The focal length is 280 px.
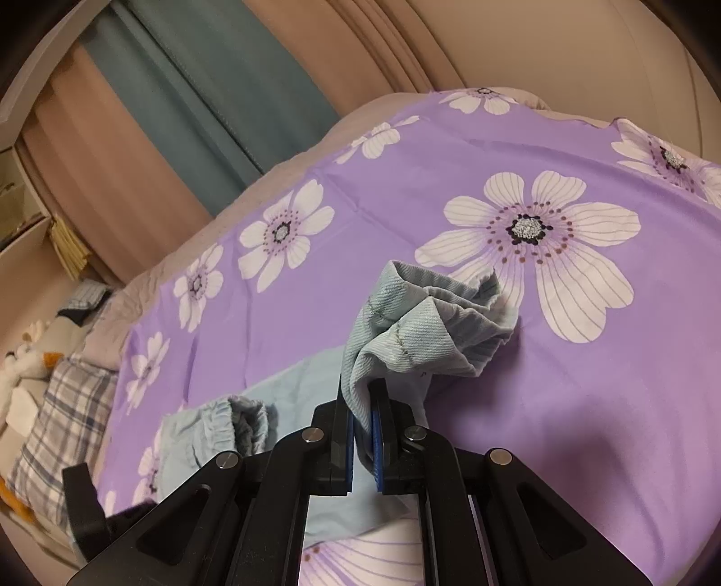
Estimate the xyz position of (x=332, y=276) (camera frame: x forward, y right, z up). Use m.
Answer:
(0.364, -0.037, 0.044)

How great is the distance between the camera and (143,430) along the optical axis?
402mm

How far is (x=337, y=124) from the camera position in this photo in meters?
1.023

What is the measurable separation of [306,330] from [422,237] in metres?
0.172

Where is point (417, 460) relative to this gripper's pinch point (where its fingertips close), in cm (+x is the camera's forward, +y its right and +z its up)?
(-5.9, 1.5, -0.7)

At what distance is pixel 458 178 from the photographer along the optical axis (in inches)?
13.99

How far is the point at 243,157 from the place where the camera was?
110.6cm

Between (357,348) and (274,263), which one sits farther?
(274,263)

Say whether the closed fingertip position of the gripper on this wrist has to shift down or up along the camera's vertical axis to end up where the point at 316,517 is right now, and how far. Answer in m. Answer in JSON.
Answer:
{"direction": "down", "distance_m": 0.104}

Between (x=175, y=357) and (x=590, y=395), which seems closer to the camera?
(x=590, y=395)

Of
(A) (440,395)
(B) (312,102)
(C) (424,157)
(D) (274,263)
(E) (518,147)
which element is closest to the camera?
(A) (440,395)

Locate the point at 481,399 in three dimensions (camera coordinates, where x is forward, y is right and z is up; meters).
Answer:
(0.157, 0.076, -0.056)

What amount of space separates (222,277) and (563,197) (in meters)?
0.638

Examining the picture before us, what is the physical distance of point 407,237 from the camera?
1.073ft

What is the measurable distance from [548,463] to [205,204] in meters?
1.563

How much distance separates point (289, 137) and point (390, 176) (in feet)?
3.129

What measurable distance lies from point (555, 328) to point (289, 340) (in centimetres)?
27.5

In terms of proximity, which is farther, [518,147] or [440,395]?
[518,147]

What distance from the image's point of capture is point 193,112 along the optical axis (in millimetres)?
885

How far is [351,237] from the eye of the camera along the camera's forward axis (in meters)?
0.407

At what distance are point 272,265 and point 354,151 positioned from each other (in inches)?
11.75

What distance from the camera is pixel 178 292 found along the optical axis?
0.651 m

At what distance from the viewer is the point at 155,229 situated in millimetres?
1194

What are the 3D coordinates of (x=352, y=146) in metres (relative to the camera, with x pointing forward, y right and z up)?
(0.610, -0.022, 0.411)

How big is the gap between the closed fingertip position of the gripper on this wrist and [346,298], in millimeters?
191

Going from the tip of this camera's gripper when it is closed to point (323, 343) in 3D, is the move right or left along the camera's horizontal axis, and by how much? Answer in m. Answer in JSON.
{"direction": "left", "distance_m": 0.040}

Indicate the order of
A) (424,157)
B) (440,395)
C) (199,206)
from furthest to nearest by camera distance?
(199,206)
(424,157)
(440,395)
